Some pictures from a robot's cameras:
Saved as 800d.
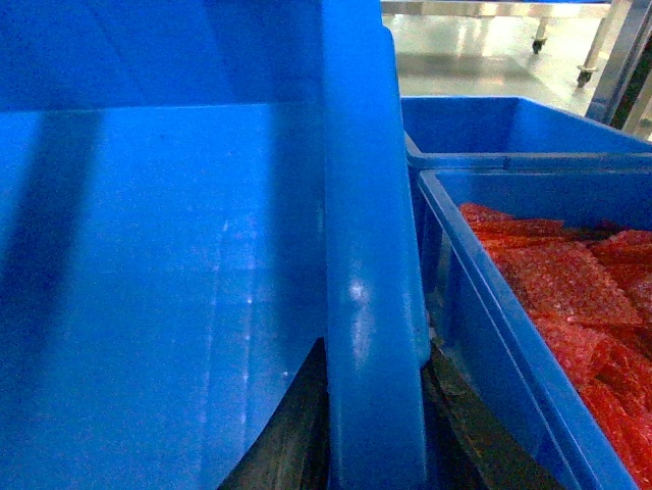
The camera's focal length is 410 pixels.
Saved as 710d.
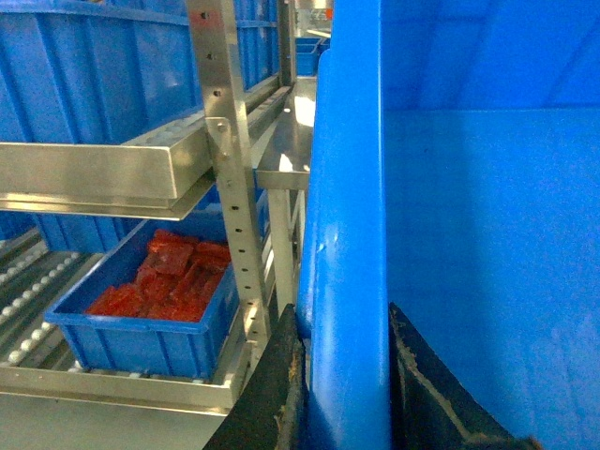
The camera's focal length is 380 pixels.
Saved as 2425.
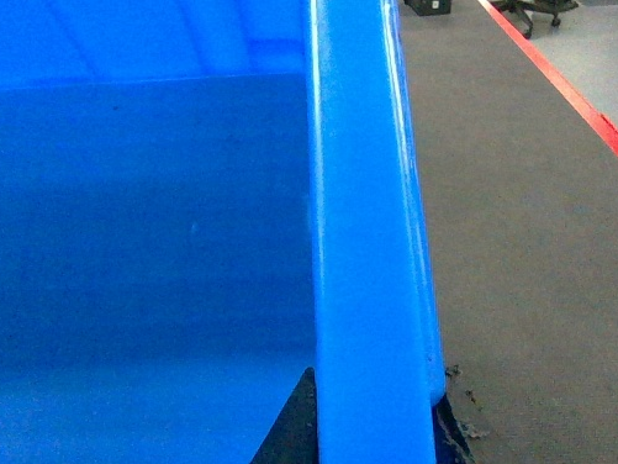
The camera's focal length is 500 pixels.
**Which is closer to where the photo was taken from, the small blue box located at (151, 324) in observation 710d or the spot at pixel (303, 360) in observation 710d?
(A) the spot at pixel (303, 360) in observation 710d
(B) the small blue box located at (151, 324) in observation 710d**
A

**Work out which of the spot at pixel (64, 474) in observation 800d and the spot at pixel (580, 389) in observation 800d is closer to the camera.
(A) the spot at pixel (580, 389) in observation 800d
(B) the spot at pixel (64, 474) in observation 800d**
B

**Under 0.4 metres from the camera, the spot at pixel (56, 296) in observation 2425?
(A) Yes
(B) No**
A

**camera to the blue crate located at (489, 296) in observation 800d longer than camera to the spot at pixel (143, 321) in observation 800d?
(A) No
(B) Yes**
B

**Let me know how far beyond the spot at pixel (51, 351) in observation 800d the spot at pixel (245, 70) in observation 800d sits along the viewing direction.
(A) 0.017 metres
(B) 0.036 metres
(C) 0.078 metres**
B

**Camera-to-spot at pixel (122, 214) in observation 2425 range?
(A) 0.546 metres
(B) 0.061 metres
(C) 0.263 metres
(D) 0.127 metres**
C

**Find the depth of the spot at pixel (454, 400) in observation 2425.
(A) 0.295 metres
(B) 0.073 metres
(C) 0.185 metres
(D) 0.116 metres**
B

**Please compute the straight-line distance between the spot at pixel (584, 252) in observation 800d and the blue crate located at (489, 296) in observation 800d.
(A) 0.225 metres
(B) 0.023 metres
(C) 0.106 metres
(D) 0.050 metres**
A

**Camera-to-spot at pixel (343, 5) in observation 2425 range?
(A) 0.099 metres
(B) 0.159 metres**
A

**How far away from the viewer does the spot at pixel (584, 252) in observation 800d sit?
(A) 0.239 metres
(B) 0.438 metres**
B

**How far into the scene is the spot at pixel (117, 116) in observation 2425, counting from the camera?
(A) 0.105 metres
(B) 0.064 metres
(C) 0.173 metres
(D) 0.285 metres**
D

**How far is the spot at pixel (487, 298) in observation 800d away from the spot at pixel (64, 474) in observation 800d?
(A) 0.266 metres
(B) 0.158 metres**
A

